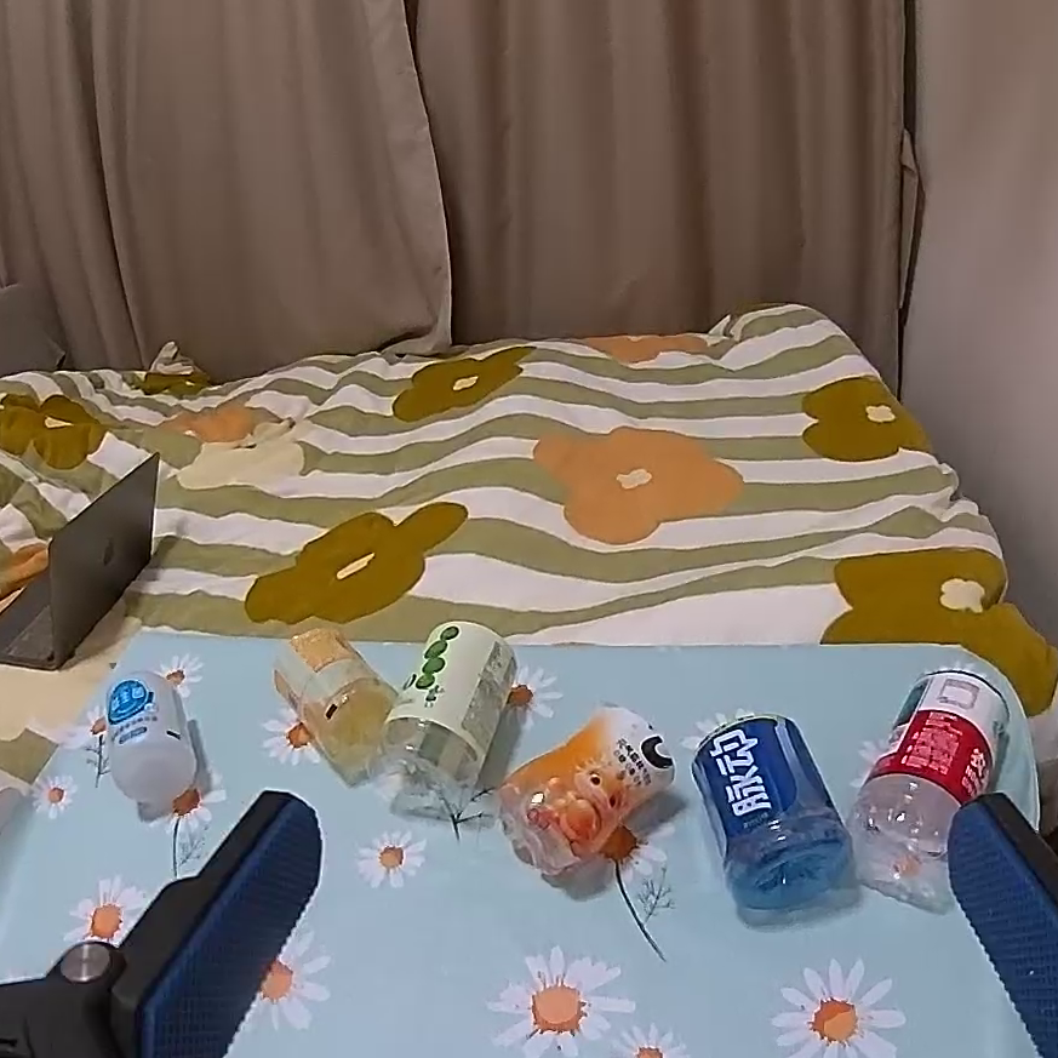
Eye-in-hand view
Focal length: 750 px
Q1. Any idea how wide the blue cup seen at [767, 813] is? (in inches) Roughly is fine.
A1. 2in.

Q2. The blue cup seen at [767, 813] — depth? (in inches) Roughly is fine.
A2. 13in.

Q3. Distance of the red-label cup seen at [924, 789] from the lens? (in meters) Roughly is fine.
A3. 0.35m.

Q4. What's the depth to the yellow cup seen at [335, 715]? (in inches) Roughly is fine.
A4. 16in.

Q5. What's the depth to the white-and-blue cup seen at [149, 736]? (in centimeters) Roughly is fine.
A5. 39cm.

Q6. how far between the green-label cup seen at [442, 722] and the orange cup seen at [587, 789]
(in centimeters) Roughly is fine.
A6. 9cm.

